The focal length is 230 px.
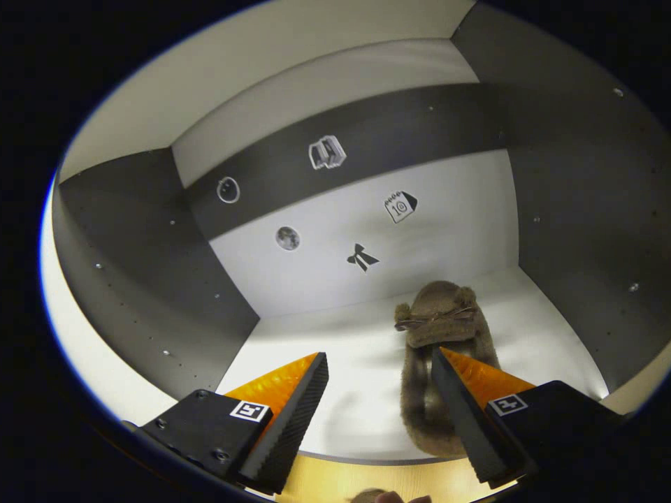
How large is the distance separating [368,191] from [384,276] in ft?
0.488

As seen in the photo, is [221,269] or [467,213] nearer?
[467,213]

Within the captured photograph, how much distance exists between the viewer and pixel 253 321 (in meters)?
0.424

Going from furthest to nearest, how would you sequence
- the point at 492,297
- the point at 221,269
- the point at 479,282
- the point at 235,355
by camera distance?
the point at 221,269, the point at 235,355, the point at 479,282, the point at 492,297

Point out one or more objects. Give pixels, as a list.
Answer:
- fuzzy brown shoe [442,330]

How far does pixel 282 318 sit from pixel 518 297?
16.17 inches

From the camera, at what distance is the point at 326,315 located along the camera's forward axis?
0.376m

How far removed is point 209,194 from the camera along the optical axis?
12.90 inches

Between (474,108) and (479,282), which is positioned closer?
(474,108)

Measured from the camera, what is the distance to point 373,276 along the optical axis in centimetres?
34.0

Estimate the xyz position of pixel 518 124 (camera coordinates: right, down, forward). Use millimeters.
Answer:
(191, -166, 144)

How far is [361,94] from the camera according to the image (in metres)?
0.221

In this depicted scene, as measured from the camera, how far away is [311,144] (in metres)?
0.267

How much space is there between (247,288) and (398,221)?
312 millimetres

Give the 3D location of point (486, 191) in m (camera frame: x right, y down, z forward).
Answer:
(0.200, -0.096, 0.241)

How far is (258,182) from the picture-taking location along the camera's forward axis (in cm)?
30.5

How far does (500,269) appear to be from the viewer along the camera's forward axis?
0.287m

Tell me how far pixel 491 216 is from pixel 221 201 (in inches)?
16.45
